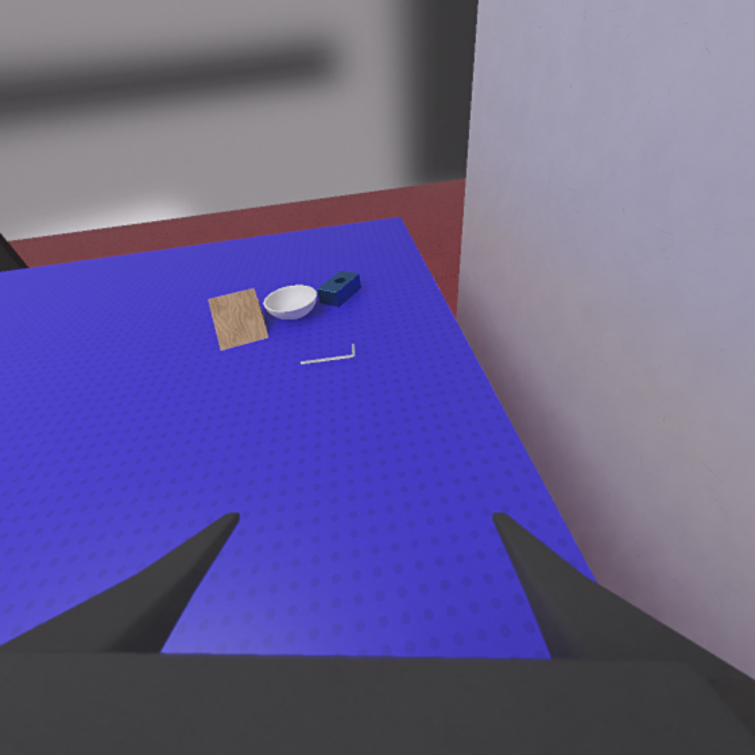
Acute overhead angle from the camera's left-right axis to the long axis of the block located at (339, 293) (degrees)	61
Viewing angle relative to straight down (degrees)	48
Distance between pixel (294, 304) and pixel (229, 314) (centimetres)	10.9
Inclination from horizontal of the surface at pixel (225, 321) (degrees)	31
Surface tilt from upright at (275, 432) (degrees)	90
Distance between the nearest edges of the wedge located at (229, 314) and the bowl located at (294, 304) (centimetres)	0.7
